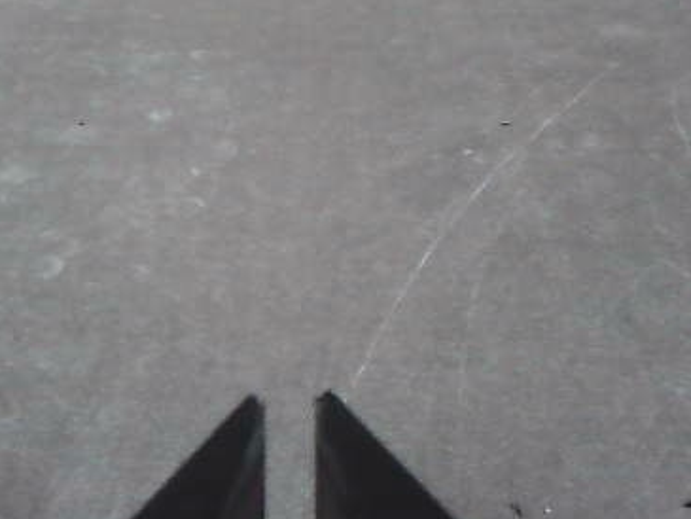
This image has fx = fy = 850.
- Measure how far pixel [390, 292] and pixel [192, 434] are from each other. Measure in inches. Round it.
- The distance is about 4 in.
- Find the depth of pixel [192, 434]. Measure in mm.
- Close to 273 mm.
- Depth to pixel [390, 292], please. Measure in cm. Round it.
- Somewhere near 34 cm.
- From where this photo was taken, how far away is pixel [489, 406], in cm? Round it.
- It's about 29 cm away.
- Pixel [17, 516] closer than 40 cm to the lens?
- yes
